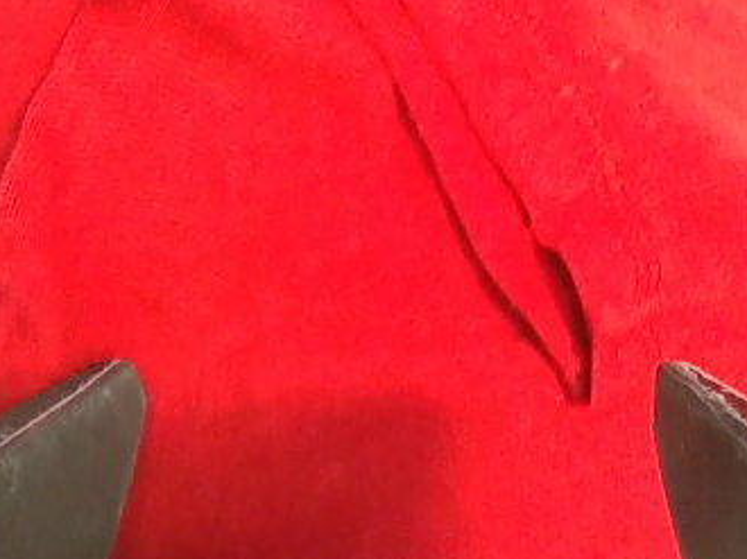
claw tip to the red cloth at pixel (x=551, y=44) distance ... 9.3 cm
